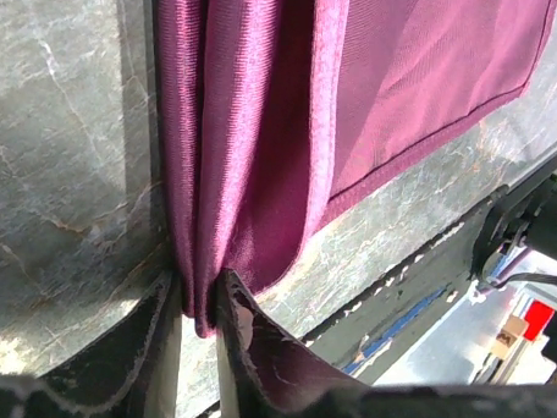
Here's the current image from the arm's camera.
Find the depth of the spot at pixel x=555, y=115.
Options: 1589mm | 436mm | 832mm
436mm
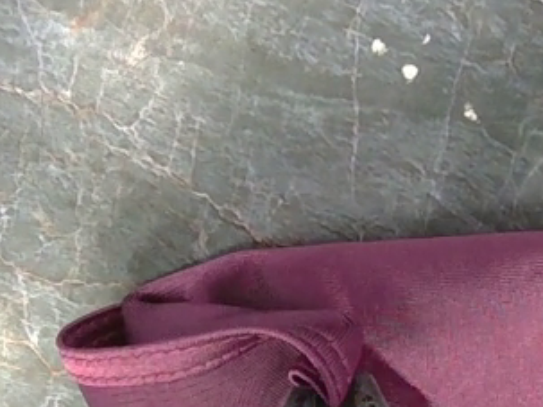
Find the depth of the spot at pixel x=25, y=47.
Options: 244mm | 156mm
156mm
